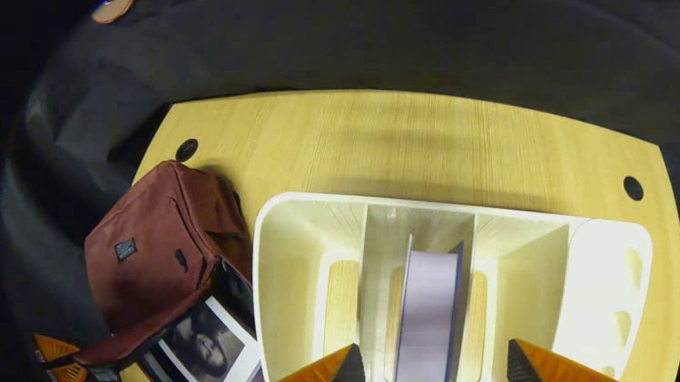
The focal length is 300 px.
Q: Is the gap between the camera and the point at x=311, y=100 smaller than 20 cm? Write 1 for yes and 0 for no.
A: 0
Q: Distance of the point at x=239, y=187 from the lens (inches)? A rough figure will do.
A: ~18 in.
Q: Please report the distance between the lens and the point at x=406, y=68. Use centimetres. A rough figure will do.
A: ~37 cm.
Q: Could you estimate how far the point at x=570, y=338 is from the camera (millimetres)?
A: ~154 mm.
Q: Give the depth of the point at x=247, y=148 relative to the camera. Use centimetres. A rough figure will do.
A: ~49 cm.
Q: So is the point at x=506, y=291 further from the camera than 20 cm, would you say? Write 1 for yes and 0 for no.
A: 1
